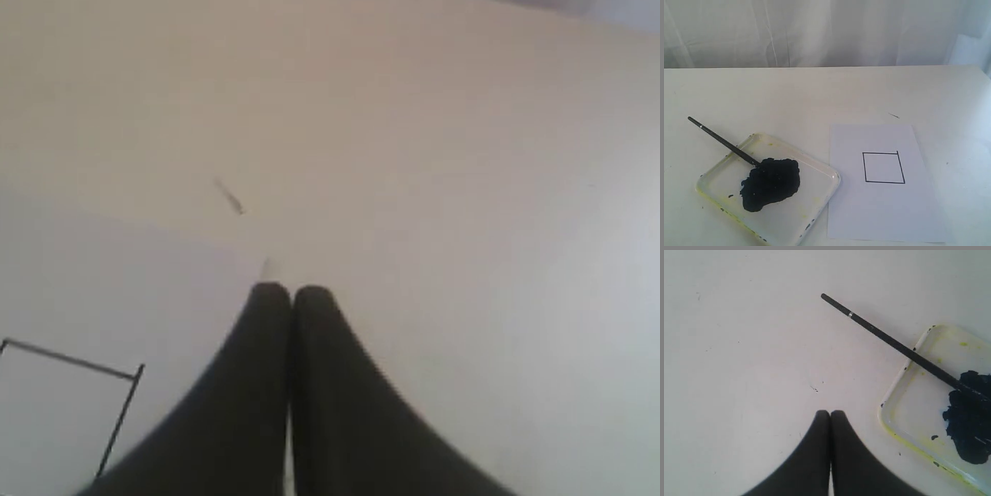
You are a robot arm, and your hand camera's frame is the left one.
Aligning the fingers with the drawn square at pixel (36, 429), as seen in the wrist camera, takes a vertical move of 209 mm down.
The camera sees the drawn square at pixel (36, 429) at a depth of 404 mm.
Aligning the TCP with the drawn square at pixel (36, 429) requires a shift to the left.
